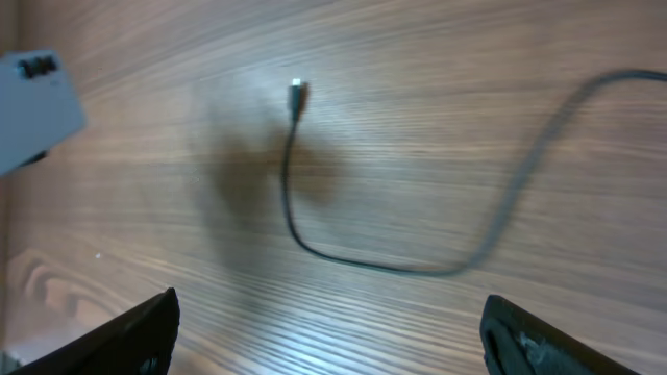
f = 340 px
<question>i need the depth for point (569,121)
Tell me briefly.</question>
<answer>Roughly 9.0 inches from the viewpoint.</answer>
<question>For this image, determine the depth of point (545,88). Tell me briefly.</question>
<answer>Maybe 9.3 inches.</answer>
<question>Let me know the depth of point (634,274). Tell me briefly.</question>
<answer>Depth: 8.2 inches.</answer>
